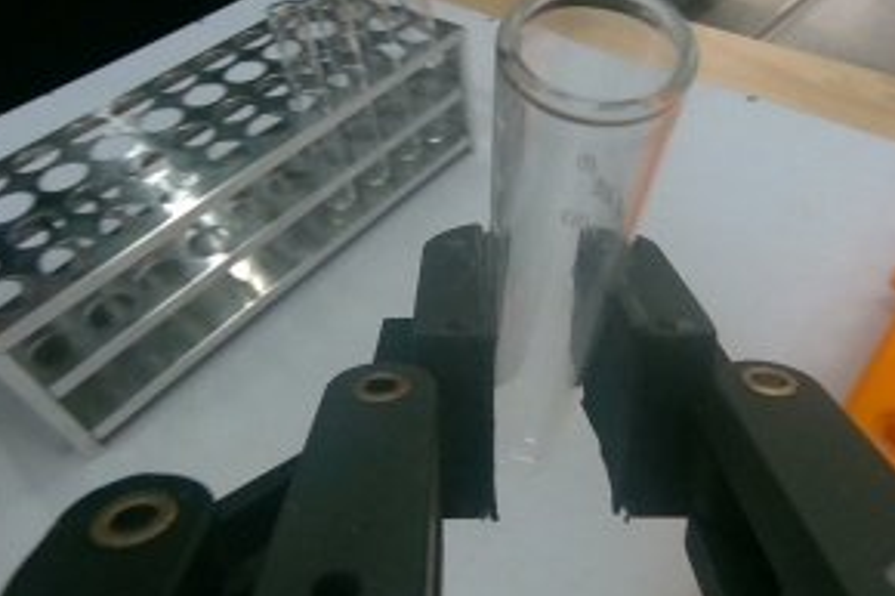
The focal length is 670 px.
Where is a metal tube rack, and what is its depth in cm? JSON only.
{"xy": [100, 254], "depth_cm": 23.8}
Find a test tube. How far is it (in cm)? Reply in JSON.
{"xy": [594, 38], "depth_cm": 6.9}
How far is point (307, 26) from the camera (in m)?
0.308
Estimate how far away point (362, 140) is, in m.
0.322
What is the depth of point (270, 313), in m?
0.310
